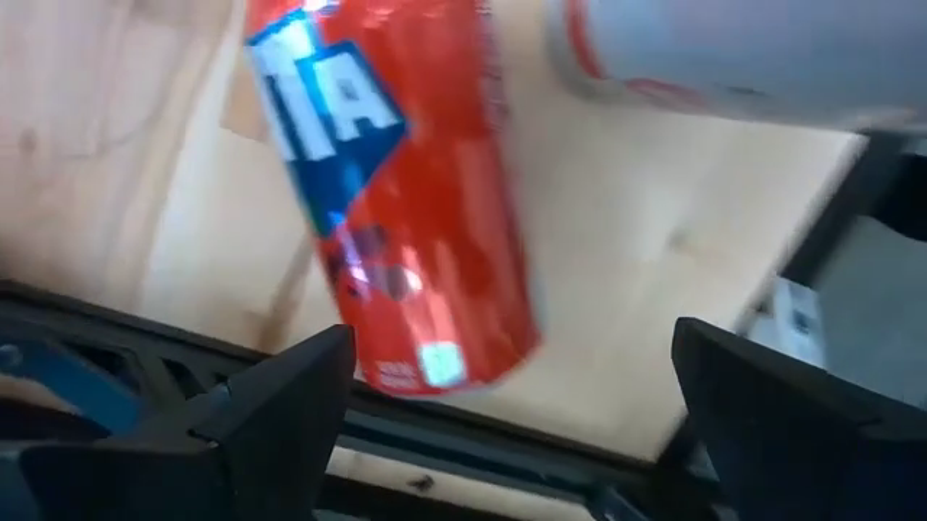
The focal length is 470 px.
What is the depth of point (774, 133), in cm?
18.1
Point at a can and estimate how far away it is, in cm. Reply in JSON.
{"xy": [378, 67], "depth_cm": 10.4}
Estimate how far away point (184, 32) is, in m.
0.152
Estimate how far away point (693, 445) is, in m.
0.237
